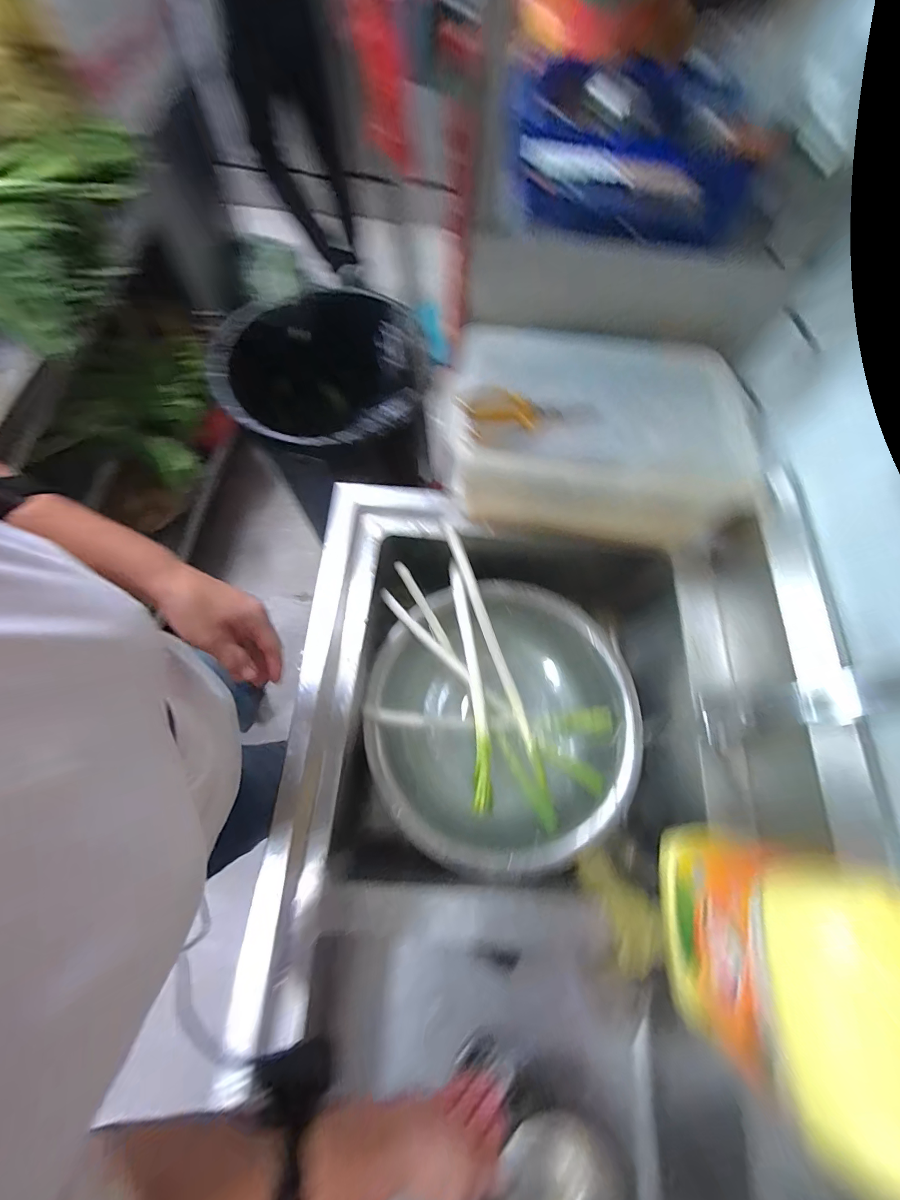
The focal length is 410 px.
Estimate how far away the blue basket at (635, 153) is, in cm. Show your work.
Edge pixels: (515, 161), (758, 161)
Physical size ≈ 35.4 cm
Size in pixels = 758 - 515 = 243 px
Depth = focal length * physical size / size in pixels = 410 * 35.4 / 243 = 59.7 cm
